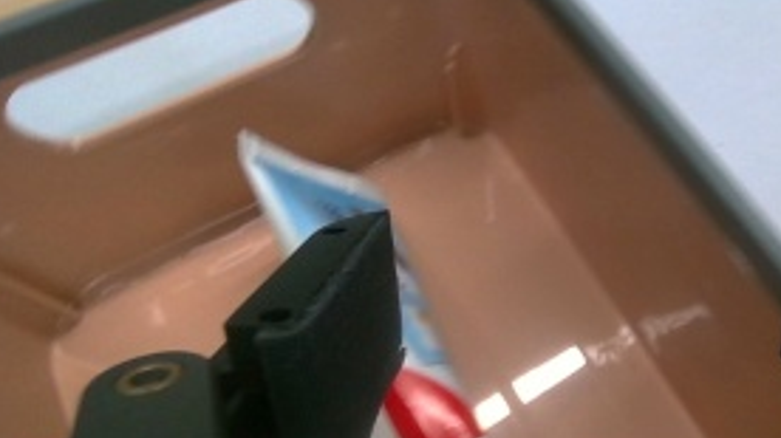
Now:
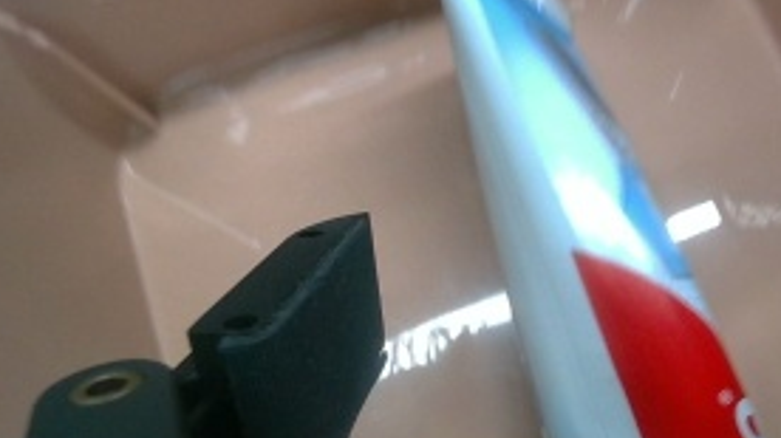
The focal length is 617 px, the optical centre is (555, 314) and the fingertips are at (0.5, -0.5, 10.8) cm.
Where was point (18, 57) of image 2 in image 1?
out of view
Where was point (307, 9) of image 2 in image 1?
[190, 212]
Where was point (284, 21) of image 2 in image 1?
[173, 222]
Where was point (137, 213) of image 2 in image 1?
[65, 382]
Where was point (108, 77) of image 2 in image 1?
[41, 288]
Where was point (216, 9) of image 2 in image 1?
[119, 227]
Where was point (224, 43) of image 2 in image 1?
[129, 248]
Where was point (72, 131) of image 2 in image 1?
[13, 331]
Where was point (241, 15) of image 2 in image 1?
[140, 227]
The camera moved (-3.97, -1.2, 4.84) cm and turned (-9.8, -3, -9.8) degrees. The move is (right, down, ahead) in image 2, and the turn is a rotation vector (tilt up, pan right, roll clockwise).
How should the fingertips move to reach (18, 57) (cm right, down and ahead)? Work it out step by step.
Match in image 1: out of view, so can't triangulate
Depth ≈ 13.3 cm
Right of the camera = (x - centre x) * depth / focal length = (18 - 555) * 13.3 / 617 = -11.6 cm
Down from the camera = (y - centre y) * depth / focal length = (57 - 314) * 13.3 / 617 = -5.5 cm
From the fingertips = (right, down, depth) - fingertips = (-11.6, -5.5, 13.3) - (0.5, -0.5, 10.8) = (-12.1, -5.0, 2.5) cm
Between the fingers? no
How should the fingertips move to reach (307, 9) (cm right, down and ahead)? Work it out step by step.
Match in image 1: (190, 212)
Lens distortion: small
With the camera's turn undone = (190, 212) rotated by (9.8, 3, 9.8) degrees = (247, 44)
Shift in x = 247 - 307 = -60 px
Pixels from centre = 247 - 555 = -308 px
Depth = (focal length * move right - pixels from centre * move ahead) / shift = (617 * (-3.97) - (-308) * 4.84) / (-60) = (-2449.49 - (-1490.72)) / (-60) = -958.77 / (-60) = 16.0 cm
Right of the camera = (x - centre x) * depth / focal length = (307 - 555) * 16.0 / 617 = -6.4 cm
Down from the camera = (y - centre y) * depth / focal length = (9 - 314) * 16.0 / 617 = -7.9 cm
From the fingertips = (right, down, depth) - fingertips = (-6.4, -7.9, 16.0) - (0.5, -0.5, 10.8) = (-6.9, -7.4, 5.2) cm
Between the fingers? no
